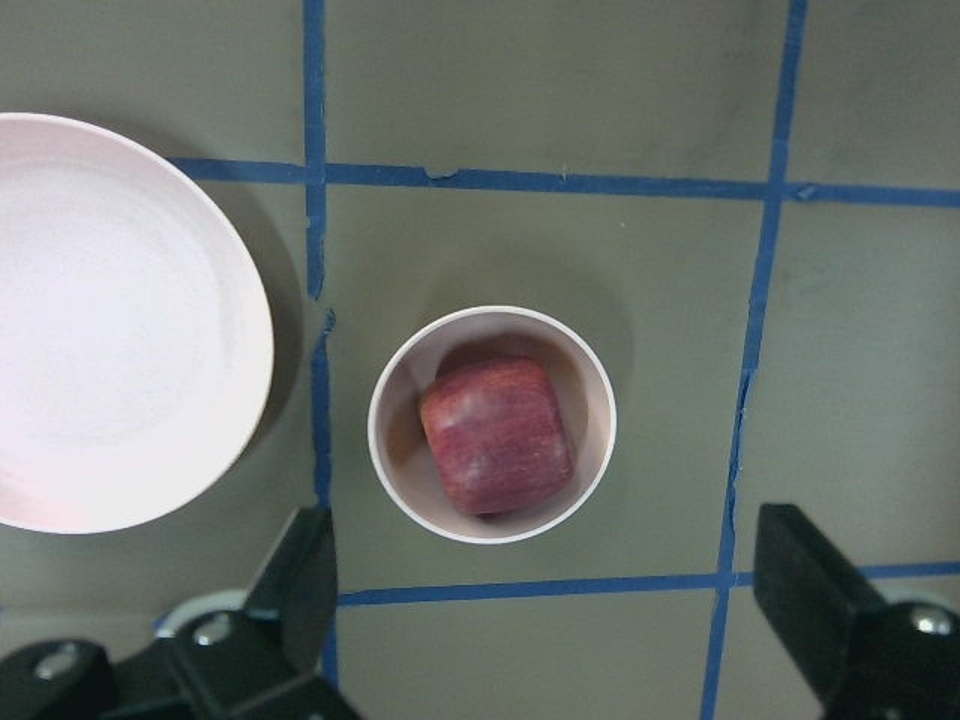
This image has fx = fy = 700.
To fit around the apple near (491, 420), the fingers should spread 6 centimeters.
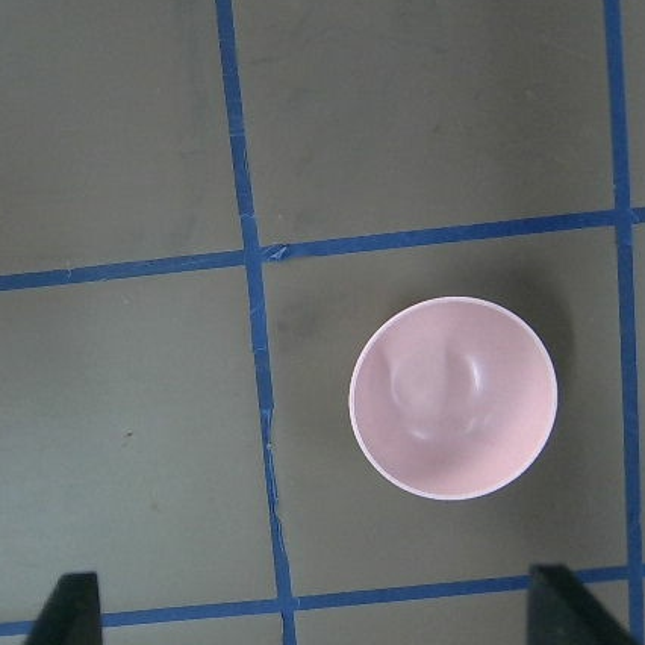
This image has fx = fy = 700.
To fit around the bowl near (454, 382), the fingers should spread 12 centimeters.
